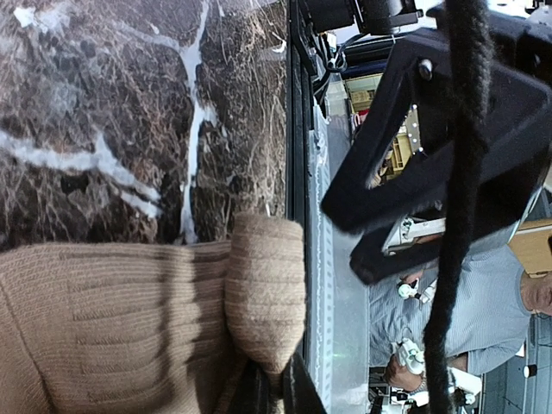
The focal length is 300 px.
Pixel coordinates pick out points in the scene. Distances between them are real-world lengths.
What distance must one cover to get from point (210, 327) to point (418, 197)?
72mm

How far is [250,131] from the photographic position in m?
0.16

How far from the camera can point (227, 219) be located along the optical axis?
0.423 feet

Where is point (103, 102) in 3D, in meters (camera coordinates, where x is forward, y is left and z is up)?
(0.072, 0.047, 0.030)

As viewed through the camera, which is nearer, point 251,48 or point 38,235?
point 38,235

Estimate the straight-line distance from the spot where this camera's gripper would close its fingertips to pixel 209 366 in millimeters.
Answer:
23

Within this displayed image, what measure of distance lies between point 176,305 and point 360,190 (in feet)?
0.21

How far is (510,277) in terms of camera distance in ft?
2.73

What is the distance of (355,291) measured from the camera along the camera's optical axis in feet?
1.40

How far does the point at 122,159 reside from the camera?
0.257 feet

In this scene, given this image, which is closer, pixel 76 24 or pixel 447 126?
pixel 76 24

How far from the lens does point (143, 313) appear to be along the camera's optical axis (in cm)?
6.4

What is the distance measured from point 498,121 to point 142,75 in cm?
11.6

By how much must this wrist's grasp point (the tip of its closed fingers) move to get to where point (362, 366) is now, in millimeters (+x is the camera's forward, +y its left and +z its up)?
(376, -168, -235)

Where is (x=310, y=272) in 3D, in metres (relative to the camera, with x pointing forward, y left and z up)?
(0.233, -0.034, -0.052)

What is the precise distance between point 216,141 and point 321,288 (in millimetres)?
170

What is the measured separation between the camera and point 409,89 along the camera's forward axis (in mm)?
95

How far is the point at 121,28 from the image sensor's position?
7.7cm

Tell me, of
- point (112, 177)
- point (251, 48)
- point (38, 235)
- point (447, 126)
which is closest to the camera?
point (38, 235)

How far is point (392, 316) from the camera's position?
0.93 meters

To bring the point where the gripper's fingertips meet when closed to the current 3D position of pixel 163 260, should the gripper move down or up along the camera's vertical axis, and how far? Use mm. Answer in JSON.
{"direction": "up", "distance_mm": 38}

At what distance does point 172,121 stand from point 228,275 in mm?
59

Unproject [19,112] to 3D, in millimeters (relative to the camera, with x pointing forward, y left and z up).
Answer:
(48, 56, 22)

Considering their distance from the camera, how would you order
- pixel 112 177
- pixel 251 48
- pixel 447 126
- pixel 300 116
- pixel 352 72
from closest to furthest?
pixel 112 177 < pixel 447 126 < pixel 251 48 < pixel 300 116 < pixel 352 72

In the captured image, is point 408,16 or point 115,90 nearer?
point 115,90

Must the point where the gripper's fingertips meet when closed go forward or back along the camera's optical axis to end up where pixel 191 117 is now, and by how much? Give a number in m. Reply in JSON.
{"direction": "forward", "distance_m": 0.022}

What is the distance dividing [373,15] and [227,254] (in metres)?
0.35
